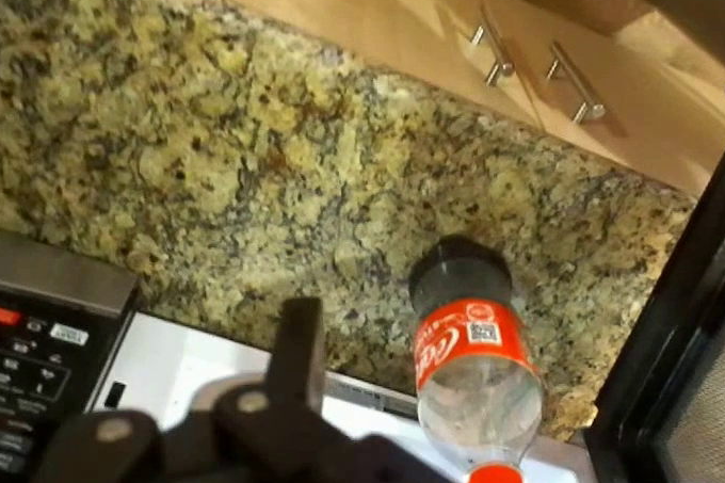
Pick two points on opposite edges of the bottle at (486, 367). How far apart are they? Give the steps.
Actual size ≈ 6.8 cm
Edge pixels: (415, 374), (532, 364)
Size in the image = √((532 − 415)² + (374 − 364)²) = 117 px
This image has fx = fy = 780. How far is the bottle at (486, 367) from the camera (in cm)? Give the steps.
Distance from the camera = focal length × actual size ÷ size in the image = 780 × 6.8 ÷ 117 = 45.3 cm
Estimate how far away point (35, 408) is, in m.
0.41
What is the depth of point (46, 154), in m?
0.52
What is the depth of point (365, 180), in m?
0.53
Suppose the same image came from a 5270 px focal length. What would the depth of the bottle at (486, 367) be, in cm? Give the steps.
Distance from the camera = focal length × actual size ÷ size in the image = 5270 × 6.8 ÷ 117 = 306.3 cm
